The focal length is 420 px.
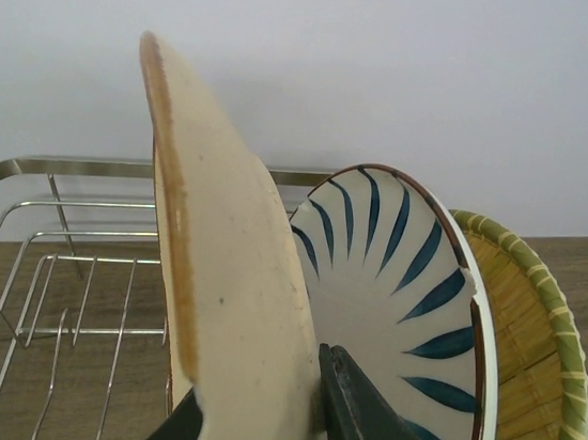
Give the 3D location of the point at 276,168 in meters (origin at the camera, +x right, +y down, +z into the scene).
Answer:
(-0.014, -0.039, 0.317)

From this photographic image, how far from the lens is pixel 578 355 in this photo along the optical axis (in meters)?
0.160

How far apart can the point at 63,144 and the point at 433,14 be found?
25.2 cm

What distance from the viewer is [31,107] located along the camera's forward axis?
0.254 m

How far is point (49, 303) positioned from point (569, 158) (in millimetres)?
447

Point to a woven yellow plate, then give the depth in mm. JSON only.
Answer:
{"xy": [530, 329], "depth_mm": 182}

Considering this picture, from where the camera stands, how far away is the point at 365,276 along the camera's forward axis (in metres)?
0.212

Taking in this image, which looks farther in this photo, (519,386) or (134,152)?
(134,152)

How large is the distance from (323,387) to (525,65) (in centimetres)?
28.9

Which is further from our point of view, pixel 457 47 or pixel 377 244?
pixel 457 47

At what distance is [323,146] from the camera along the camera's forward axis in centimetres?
31.5

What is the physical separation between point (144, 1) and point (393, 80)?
0.520ft

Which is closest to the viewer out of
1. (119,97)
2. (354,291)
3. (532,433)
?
(532,433)

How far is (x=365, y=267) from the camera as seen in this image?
0.700 ft

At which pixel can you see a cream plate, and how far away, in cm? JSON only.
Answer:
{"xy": [226, 308], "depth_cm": 7.0}

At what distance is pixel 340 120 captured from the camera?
0.297 meters

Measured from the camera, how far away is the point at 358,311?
21.0cm

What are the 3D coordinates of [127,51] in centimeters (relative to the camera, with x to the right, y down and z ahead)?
(-9.6, -9.7, 23.5)

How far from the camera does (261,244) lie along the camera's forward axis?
89 mm
